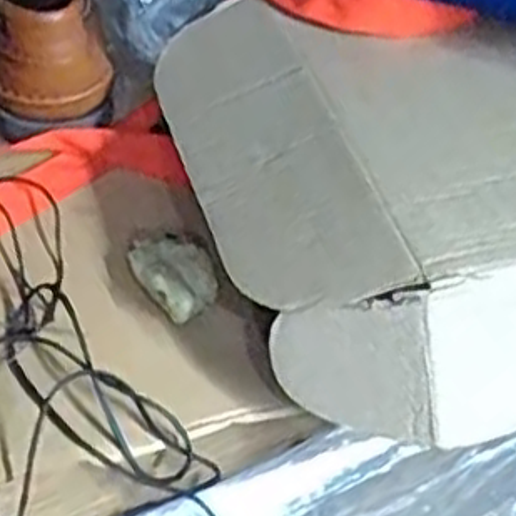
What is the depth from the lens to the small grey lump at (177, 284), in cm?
46.3
